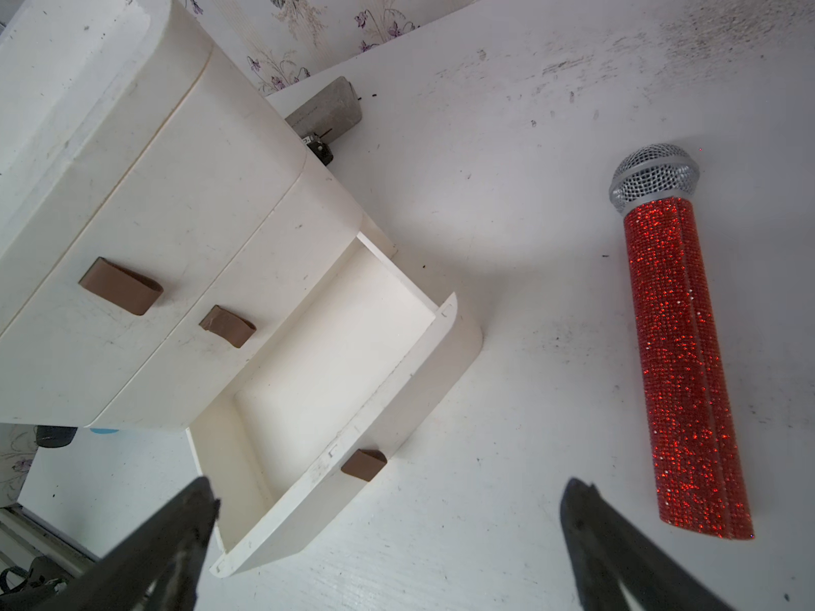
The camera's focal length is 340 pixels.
Across and up/down, how far is the brown handle near (129, 289) from where the TCP is pointing? 156 millimetres left, 2 millimetres up
Needed: the hand-frame displacement taking the fingertips to the red glitter microphone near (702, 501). 168 millimetres right, 80 millimetres down, 57 millimetres forward
How far is it, along the gripper's heading, from the fingertips to the brown handle near (129, 289)? 126 millimetres
